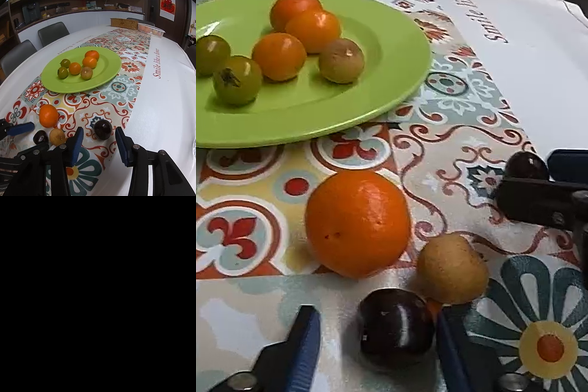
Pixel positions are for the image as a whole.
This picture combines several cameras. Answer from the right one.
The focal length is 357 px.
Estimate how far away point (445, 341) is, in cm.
10.3
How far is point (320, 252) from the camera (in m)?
0.125
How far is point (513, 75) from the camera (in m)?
0.259
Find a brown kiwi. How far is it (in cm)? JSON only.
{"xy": [452, 269], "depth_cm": 12.5}
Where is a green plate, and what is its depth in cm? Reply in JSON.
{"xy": [388, 87], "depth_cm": 19.1}
